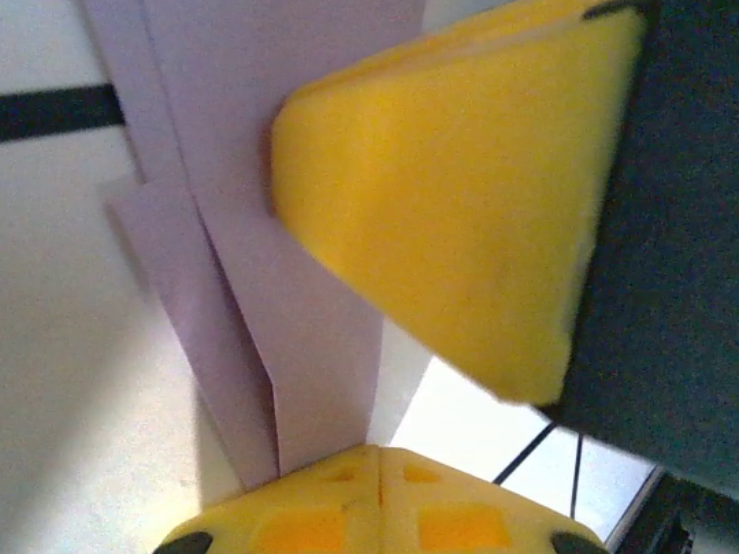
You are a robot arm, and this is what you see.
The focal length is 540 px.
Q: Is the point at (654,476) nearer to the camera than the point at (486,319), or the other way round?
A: point at (486,319)
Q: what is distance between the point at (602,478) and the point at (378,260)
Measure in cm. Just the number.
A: 19.5
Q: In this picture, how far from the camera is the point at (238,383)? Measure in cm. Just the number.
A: 7.1
